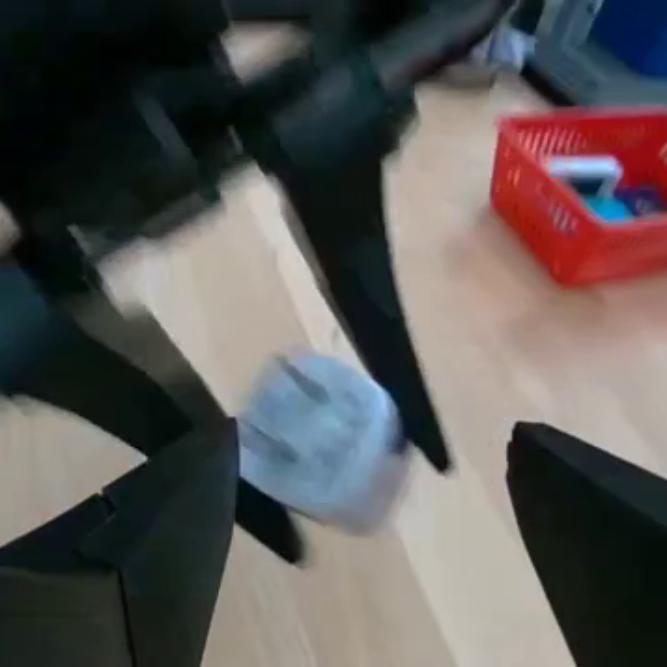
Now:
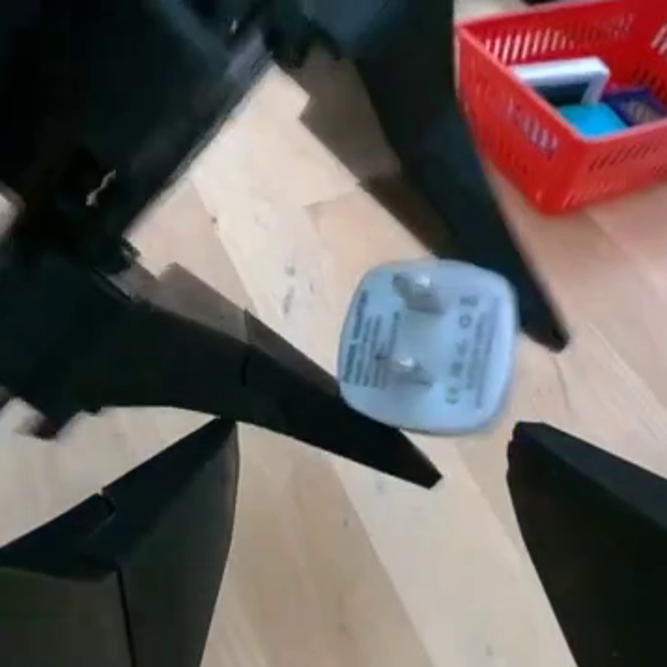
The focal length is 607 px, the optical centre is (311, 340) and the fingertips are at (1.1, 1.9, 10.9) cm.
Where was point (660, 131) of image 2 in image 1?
[663, 225]
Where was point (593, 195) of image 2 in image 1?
[602, 273]
